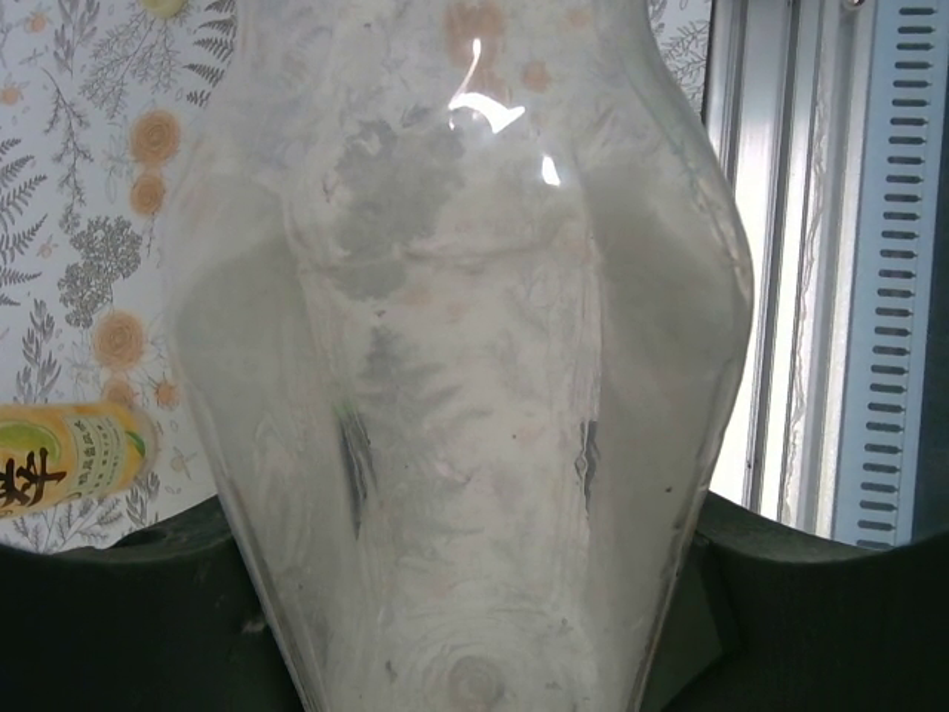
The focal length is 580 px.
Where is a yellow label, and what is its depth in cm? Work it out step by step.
Pixel: (64, 453)
Endpoints: (76, 405), (78, 497)
Size in the image = sqrt((78 - 76)^2 + (497 - 405)^2) = 92 px
True size ≈ 5.4 cm
Depth = focal length * true size / size in the image = 580 * 5.4 / 92 = 34.0 cm
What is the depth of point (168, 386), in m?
0.40
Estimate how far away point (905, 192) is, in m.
0.33
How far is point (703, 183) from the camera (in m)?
0.35
